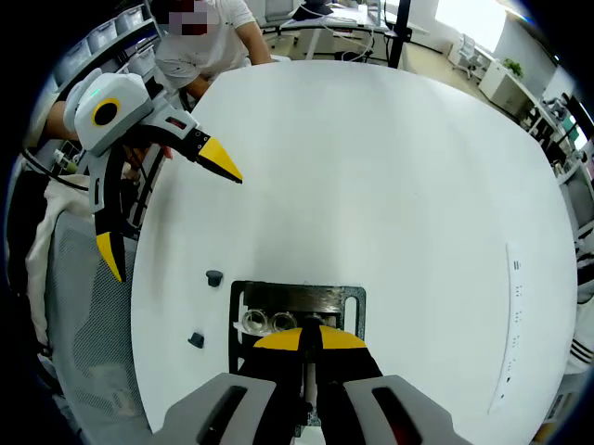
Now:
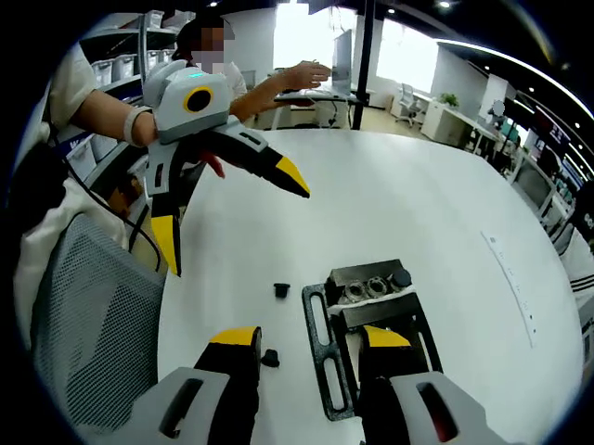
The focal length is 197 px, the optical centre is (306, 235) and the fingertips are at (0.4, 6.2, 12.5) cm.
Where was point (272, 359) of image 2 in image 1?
[197, 341]
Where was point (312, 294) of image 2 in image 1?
[241, 290]
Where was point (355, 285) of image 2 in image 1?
[257, 313]
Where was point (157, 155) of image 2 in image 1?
[94, 169]
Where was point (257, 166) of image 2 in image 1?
[187, 152]
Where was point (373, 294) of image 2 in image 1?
[275, 328]
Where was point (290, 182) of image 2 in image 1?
[219, 169]
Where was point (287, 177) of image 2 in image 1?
[214, 164]
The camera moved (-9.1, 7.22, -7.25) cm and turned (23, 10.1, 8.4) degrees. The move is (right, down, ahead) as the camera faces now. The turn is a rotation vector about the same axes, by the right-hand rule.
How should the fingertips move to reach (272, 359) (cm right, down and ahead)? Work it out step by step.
Match in image 1: (197, 341)
Lens distortion: too large to triangulate
Depth by eye: about 15.7 cm
Right of the camera: about -3.2 cm
Down from the camera: about 11.6 cm
From the fingertips = (right, down, depth) - fingertips = (-3.2, 11.6, 15.7) - (0.4, 6.2, 12.5) = (-3.6, 5.4, 3.2) cm
Between the fingers? no
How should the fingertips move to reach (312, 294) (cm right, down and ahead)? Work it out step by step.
Match in image 1: (241, 290)
Lens distortion: small
Corrected for the turn = (241, 290) rotated by (-23, -10.1, -8.4) degrees = (195, 420)
Shift in y = 420 - 294 = 126 px
Pixels from centre = 420 - 235 = 185 px
Depth = (focal length * move down - pixels from centre * move ahead) / shift = (197 * 7.22 - 185 * (-7.25)) / 126 = (1422.34 - (-1341.25)) / 126 = 2763.59 / 126 = 21.9 cm
Right of the camera: about 0.7 cm
Down from the camera: about 6.8 cm
From the fingertips = (right, down, depth) - fingertips = (0.7, 6.8, 21.9) - (0.4, 6.2, 12.5) = (0.3, 0.6, 9.4) cm
Between the fingers? no
